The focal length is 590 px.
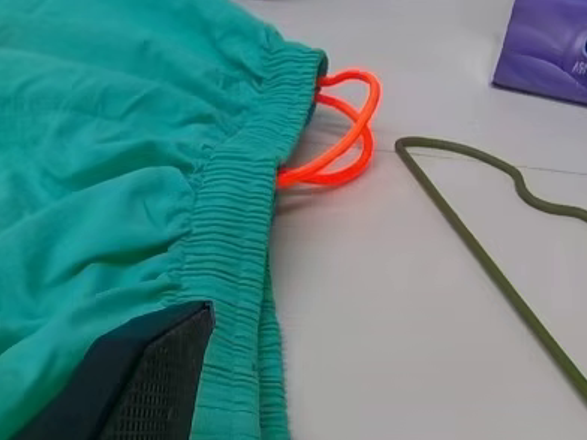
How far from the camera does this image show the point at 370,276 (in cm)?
21.1

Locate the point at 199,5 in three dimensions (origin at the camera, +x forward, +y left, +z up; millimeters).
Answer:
(324, 48, 112)

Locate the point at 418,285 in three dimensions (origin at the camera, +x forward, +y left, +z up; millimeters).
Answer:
(208, -45, -23)

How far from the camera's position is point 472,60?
39.8cm

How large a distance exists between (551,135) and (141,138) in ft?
0.689

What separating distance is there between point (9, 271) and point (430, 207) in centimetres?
15.9

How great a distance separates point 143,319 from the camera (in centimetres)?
8.8

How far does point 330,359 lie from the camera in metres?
0.176

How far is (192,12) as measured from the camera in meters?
0.324

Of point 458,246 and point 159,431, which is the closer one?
point 159,431

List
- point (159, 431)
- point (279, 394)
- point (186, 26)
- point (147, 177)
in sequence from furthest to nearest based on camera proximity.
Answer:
point (186, 26) > point (147, 177) > point (279, 394) > point (159, 431)

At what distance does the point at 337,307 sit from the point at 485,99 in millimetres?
202

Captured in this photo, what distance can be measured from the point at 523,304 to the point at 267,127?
0.133 meters

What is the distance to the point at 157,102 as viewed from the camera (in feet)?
0.865

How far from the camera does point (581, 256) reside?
227 mm

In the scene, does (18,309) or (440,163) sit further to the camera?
(440,163)

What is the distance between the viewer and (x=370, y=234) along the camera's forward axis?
232mm

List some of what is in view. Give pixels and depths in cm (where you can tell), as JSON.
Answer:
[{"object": "wire hanger", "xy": [505, 289]}, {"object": "orange drawstring", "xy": [361, 129], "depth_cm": 26.1}]
